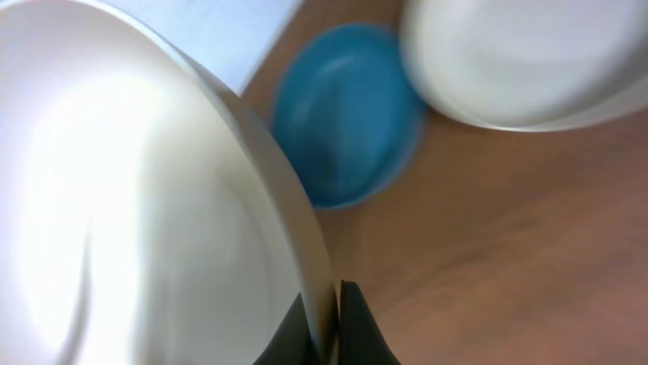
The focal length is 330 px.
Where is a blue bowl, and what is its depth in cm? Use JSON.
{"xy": [349, 107], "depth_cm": 40.3}
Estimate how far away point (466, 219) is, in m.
0.31
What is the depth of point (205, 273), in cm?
14.7
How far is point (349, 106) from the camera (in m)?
0.40
